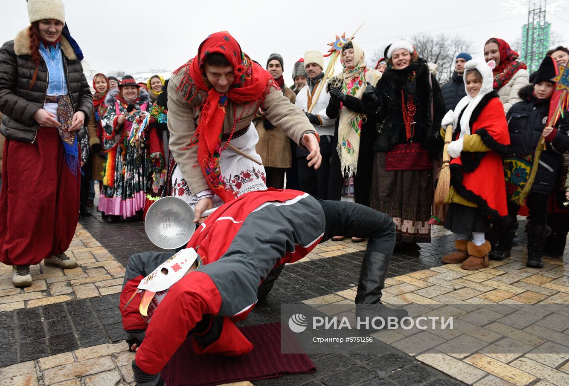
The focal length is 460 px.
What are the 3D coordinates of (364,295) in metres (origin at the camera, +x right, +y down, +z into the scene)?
(0.49, 0.64, 2.88)

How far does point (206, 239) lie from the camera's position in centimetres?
225

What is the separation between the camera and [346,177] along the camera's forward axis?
5.46m

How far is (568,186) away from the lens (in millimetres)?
4272

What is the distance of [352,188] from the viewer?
5550mm

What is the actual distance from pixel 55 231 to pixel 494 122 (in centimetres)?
411

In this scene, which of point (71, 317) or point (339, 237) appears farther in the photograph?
point (339, 237)

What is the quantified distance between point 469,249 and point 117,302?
10.5ft

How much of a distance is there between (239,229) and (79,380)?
113cm

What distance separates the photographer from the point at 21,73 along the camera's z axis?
376 centimetres

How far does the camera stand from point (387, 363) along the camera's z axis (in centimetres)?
250

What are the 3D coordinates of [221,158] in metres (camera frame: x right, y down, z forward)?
(-0.42, -0.23, 3.06)

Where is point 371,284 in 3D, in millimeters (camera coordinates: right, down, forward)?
(542, 571, 2880)

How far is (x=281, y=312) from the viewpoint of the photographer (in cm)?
323

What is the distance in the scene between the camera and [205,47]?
2.62 metres

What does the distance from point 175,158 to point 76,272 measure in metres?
1.96

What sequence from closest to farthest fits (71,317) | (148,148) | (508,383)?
(508,383)
(71,317)
(148,148)

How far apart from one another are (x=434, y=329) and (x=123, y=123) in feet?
17.6

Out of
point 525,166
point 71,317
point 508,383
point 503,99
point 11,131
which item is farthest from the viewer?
point 503,99

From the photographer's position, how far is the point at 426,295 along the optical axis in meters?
3.64

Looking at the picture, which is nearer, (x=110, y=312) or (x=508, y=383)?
(x=508, y=383)

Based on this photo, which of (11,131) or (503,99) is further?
(503,99)

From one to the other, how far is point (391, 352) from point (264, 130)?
13.3 feet
